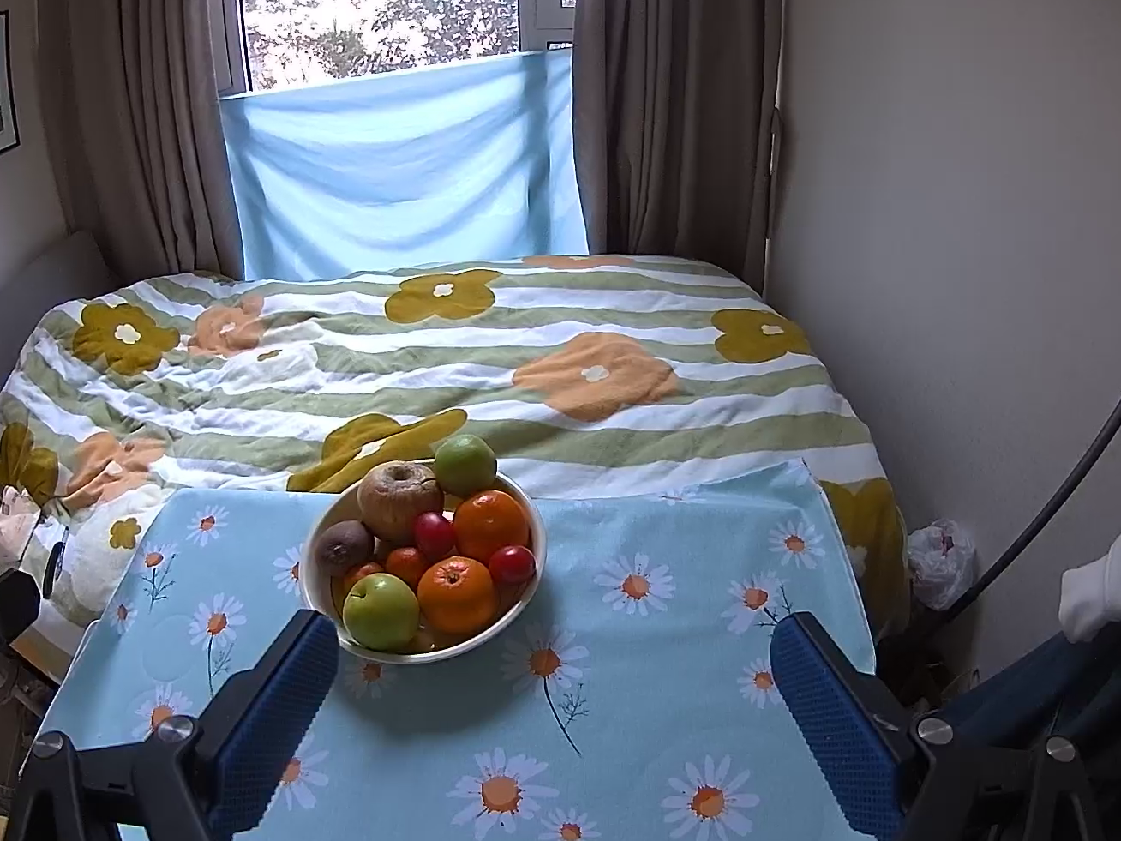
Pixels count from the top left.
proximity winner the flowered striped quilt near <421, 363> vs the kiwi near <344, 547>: kiwi
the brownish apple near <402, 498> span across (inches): 2.8
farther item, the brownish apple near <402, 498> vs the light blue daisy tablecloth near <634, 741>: brownish apple
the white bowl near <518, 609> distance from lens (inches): 14.2
